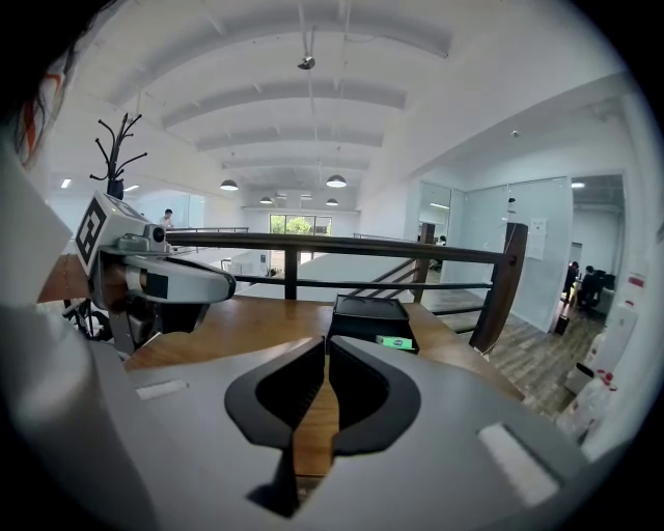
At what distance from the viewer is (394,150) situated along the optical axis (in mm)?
2780

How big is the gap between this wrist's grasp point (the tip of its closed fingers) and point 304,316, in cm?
48.8

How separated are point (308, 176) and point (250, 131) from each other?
6.912ft

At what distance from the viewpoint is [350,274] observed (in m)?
2.138

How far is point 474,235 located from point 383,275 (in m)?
2.476

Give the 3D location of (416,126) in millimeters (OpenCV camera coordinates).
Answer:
(1339, -2184, 1845)

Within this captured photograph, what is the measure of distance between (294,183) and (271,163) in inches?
36.86

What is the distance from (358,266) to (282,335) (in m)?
1.790

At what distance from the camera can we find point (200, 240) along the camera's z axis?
26.17 inches

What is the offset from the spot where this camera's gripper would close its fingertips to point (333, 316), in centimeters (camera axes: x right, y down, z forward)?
(0.9, 11.7, 36.5)

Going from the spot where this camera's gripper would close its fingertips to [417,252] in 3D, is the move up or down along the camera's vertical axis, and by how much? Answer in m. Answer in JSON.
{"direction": "up", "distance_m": 0.104}

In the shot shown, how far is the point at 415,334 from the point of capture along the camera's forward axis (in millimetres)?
478

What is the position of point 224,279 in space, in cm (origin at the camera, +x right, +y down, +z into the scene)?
(-9.2, 1.5, 11.7)

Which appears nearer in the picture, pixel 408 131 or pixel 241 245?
pixel 241 245

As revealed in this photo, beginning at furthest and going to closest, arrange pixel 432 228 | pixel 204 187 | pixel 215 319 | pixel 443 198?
pixel 204 187 → pixel 443 198 → pixel 432 228 → pixel 215 319

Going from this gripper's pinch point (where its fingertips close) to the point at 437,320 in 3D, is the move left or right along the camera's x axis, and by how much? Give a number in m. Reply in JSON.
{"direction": "right", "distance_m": 0.439}

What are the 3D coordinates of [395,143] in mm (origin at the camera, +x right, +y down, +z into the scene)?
(1322, -2496, 2688)

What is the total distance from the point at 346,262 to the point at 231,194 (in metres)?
4.914

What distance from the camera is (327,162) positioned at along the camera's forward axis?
4058mm

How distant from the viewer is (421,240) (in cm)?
224.4

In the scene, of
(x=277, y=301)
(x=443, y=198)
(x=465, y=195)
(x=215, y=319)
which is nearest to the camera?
(x=215, y=319)

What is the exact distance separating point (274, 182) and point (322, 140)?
81.39 inches

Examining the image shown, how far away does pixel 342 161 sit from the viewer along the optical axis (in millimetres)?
4008

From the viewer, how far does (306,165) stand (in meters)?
4.151

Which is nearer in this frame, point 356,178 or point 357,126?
point 357,126

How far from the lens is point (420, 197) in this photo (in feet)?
9.903

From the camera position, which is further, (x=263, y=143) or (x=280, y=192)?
(x=280, y=192)
